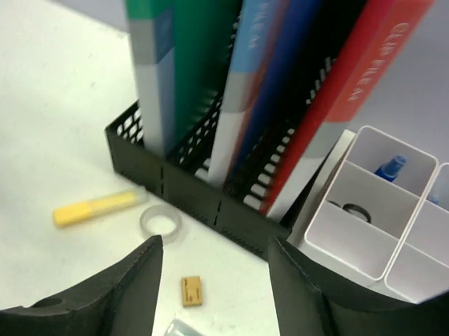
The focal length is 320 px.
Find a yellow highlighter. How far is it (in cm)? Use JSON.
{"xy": [68, 215], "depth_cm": 38.4}
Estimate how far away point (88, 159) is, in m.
0.45
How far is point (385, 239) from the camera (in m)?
0.35
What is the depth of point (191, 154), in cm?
45.7
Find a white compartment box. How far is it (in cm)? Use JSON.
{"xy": [358, 248], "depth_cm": 35.9}
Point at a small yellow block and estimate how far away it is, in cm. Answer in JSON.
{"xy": [191, 284], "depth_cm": 36.5}
